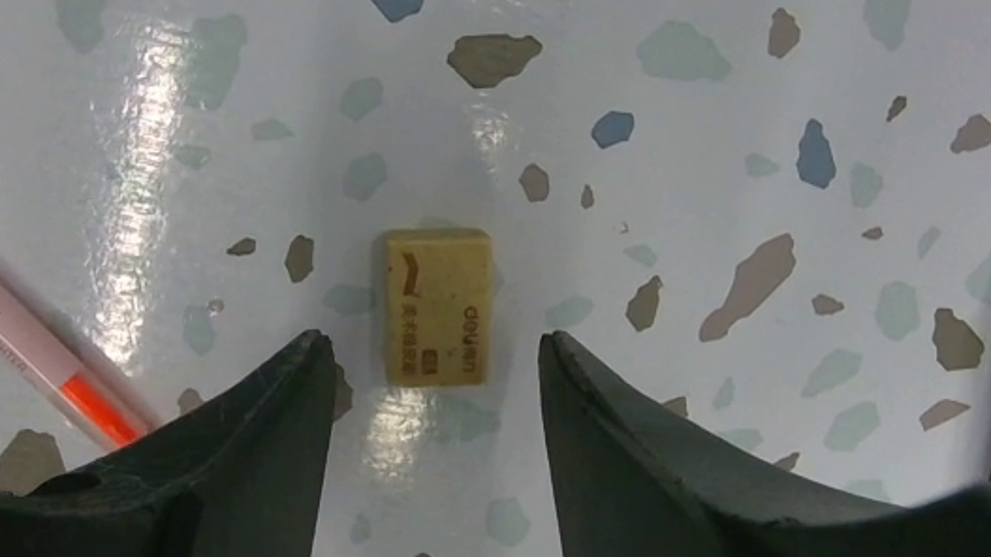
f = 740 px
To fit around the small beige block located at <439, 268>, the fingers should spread 2.1 cm.
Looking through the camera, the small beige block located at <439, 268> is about 15.2 cm away.
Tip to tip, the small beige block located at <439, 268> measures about 3.3 cm.
